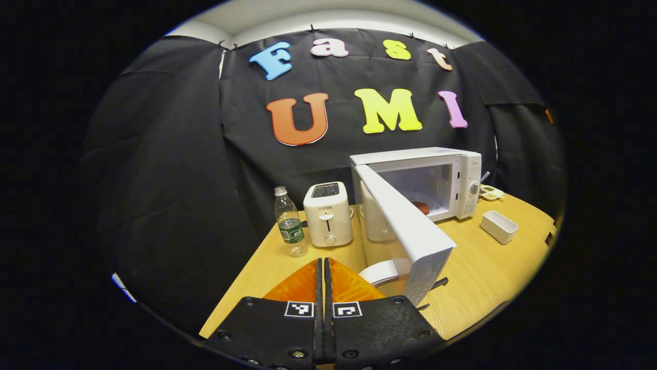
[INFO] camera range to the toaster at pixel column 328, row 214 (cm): 39.1
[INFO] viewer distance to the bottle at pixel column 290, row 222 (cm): 37.0
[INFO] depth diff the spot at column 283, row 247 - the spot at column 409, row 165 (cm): 9.5
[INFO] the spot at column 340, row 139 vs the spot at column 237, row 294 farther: spot at column 340, row 139
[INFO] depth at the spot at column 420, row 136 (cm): 73.1
